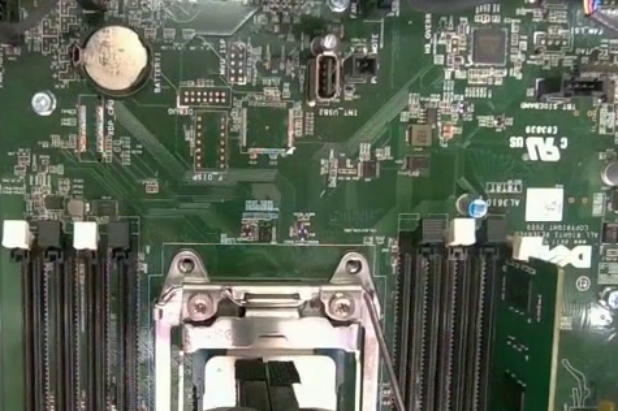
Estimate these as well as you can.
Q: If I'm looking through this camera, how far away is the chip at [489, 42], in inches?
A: ~6.8 inches
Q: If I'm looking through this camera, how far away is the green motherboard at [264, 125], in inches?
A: ~6.8 inches
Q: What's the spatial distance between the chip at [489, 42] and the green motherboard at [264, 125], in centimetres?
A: ~8.2 centimetres
